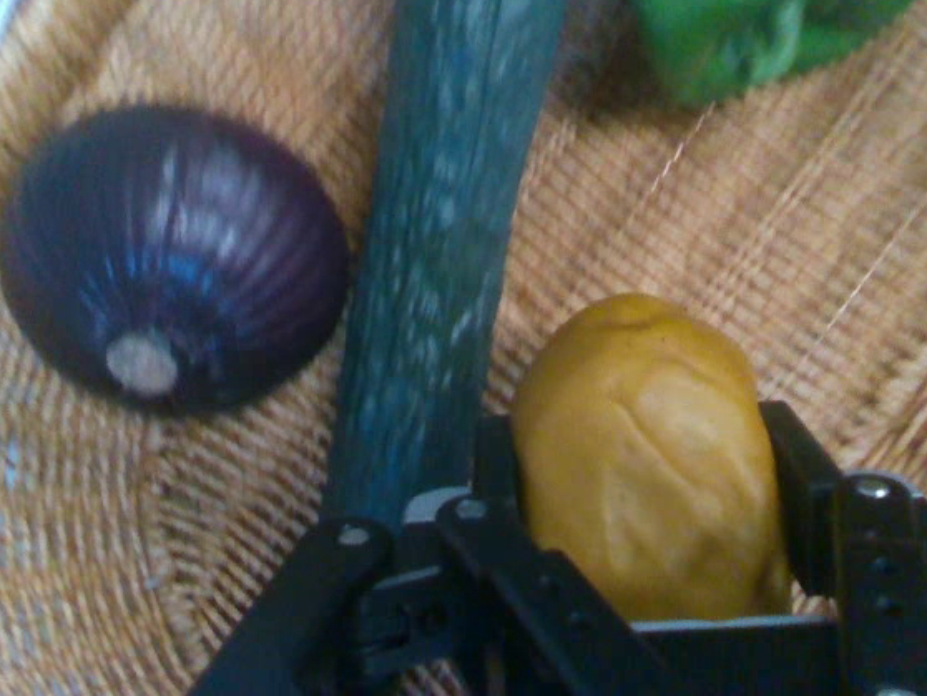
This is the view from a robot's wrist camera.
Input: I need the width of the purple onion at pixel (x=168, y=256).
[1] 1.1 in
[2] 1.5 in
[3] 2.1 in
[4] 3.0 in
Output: 4
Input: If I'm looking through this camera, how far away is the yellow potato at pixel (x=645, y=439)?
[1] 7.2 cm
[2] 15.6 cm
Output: 2
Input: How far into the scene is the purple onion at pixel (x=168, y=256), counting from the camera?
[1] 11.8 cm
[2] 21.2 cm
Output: 2
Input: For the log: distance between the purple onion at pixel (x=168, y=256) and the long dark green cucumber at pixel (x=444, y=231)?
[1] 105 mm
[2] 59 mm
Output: 2
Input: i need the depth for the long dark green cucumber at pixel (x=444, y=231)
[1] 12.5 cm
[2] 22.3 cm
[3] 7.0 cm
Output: 2
